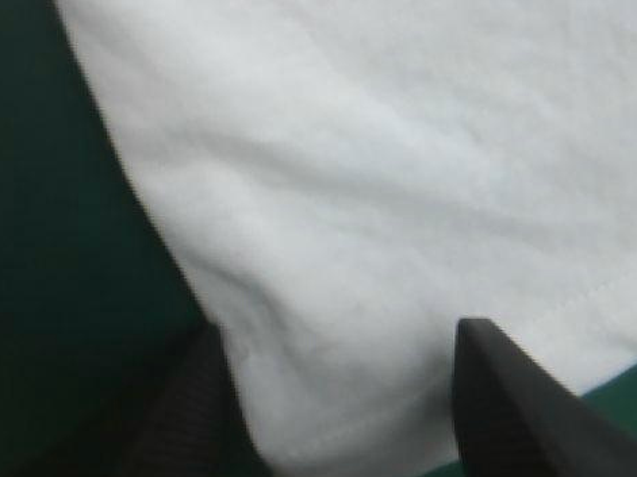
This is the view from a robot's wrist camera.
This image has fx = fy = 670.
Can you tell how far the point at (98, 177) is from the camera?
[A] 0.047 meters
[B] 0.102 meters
B
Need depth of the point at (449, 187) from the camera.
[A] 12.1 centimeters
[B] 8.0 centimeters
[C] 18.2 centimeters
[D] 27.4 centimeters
A
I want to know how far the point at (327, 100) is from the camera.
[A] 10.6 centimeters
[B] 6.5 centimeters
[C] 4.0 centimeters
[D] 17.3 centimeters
A
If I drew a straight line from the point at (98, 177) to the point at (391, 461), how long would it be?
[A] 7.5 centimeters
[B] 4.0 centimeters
A
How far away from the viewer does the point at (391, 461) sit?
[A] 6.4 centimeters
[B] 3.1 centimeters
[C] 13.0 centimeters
C
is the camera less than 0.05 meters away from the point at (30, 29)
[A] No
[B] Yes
A
